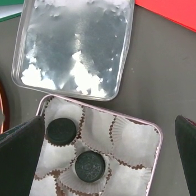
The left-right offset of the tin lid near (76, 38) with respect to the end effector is 2.3 inches left.
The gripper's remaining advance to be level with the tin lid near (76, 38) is 8.6 inches.
